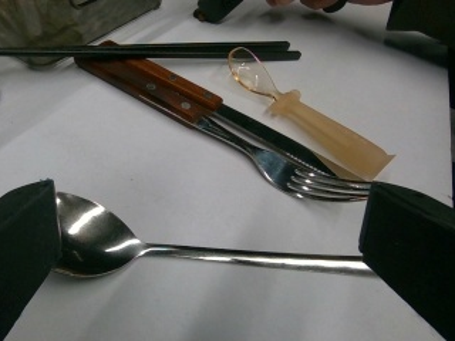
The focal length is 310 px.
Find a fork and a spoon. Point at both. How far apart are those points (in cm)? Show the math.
Fork: pixel (306, 183), depth: about 17.3 cm
Spoon: pixel (364, 159), depth: about 18.1 cm
Gap in the image plane: about 4.0 cm
Depth gap = 18.1 - 17.3 = 0.8 cm
Distance = sqrt(gap in the image plane^2 + depth gap^2) = sqrt(4.0^2 + 0.8^2) = 4.1 cm
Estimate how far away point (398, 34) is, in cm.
33.0
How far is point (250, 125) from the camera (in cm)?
19.5
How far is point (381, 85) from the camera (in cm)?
26.2
